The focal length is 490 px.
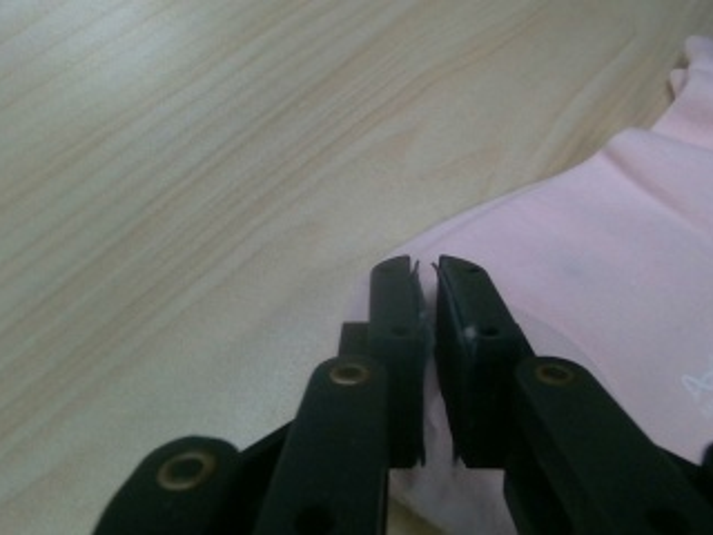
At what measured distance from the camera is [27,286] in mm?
119

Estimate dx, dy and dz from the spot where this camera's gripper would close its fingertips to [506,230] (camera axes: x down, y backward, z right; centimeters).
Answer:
(-1.1, 0.1, 2.0)

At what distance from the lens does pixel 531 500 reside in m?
0.07

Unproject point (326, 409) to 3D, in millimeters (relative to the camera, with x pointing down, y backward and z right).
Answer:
(18, -63, -4)

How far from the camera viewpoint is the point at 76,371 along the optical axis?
112 mm

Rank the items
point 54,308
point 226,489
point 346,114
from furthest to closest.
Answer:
point 346,114, point 54,308, point 226,489

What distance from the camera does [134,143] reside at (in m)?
0.14

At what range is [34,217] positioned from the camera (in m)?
0.13

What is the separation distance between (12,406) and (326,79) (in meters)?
0.12

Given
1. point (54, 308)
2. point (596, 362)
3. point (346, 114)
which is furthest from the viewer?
point (346, 114)

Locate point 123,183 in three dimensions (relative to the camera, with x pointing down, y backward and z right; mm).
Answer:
(-22, -130, -61)

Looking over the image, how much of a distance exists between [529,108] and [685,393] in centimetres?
9.0

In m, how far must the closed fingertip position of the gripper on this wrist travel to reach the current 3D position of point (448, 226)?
0.02

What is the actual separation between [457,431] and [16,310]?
0.10m

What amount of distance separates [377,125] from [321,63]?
0.03 meters

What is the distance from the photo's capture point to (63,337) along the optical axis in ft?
0.38

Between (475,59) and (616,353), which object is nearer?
(616,353)

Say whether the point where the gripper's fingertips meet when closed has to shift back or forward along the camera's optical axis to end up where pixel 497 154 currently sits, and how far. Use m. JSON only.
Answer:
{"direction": "forward", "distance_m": 0.026}

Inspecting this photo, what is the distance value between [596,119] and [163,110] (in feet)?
0.42

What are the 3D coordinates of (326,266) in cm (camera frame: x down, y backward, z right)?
(0.0, -12.3, -0.7)

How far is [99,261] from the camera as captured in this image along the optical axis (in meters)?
0.12

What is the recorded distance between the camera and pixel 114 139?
0.445 ft

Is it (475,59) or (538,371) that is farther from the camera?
(475,59)

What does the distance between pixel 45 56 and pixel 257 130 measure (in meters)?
0.07

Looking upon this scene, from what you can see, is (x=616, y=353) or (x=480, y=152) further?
(x=480, y=152)

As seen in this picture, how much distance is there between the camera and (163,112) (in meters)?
0.14

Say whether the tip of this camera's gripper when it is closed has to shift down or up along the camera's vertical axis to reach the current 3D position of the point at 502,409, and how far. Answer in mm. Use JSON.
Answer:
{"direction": "down", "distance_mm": 20}
